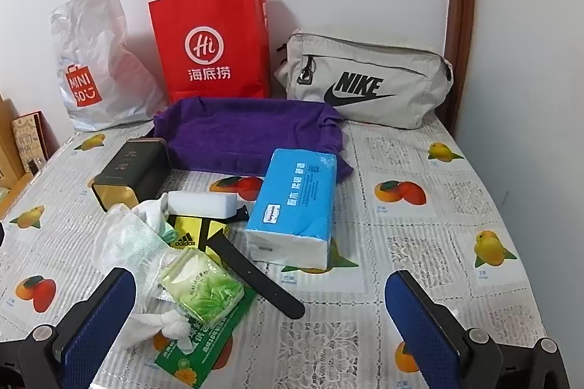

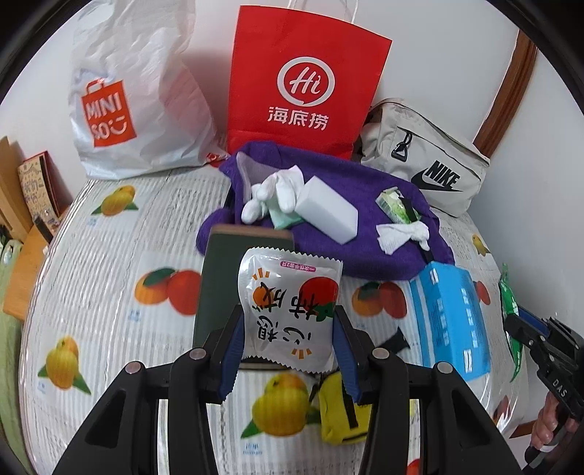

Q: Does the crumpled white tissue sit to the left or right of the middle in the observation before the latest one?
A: left
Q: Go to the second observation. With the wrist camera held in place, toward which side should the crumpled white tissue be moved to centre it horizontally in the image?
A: left
